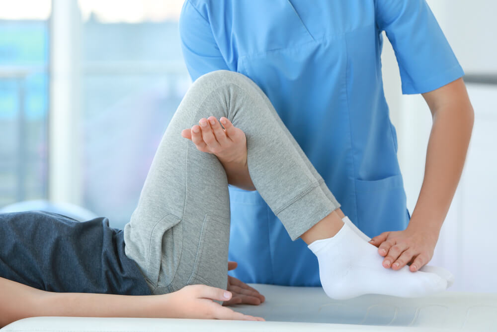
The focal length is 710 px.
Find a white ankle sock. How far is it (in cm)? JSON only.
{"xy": [366, 270], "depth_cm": 118.9}
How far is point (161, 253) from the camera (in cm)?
119.0
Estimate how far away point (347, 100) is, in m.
1.362
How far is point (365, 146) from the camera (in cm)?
137.7
